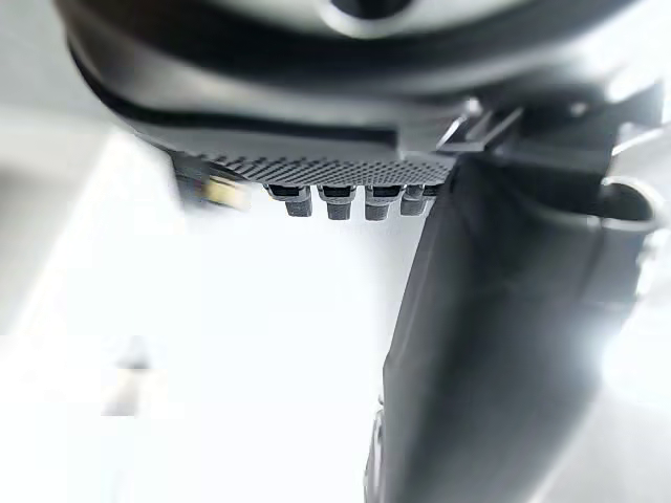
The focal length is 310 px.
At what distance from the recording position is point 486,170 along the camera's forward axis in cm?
5.2

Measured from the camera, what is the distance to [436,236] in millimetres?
63

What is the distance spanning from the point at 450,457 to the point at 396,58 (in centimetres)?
7.6

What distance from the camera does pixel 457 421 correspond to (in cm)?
6.5

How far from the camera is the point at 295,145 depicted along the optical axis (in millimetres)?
60

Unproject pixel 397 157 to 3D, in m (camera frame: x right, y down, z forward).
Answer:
(0.009, -0.021, 0.062)

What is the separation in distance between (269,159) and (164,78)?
2.4 cm

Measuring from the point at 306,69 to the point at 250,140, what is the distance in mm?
20

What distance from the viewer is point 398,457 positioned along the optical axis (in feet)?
0.262

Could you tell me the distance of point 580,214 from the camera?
45 mm

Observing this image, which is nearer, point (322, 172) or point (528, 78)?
point (528, 78)

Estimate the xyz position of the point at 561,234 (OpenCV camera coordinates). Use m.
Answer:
(0.031, -0.005, 0.046)

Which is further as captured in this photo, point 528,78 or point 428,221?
point 428,221

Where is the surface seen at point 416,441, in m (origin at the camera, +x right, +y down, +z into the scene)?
(0.016, 0.041, 0.073)

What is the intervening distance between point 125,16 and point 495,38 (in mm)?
50

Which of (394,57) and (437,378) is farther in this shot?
(437,378)

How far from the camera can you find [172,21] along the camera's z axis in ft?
0.137

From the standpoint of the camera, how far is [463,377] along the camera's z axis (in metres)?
0.061

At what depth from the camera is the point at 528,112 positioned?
0.157ft

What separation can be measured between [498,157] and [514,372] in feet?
0.123

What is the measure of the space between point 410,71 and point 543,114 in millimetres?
21
